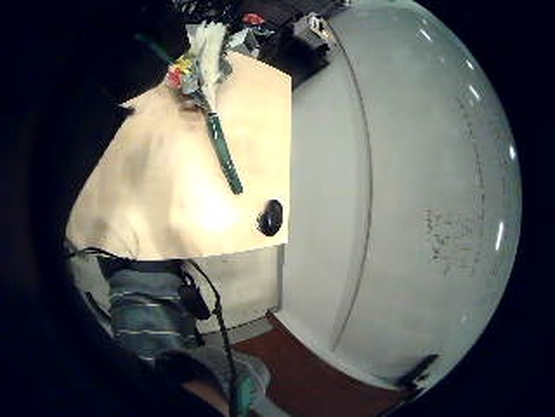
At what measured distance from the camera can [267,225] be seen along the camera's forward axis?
0.989 feet
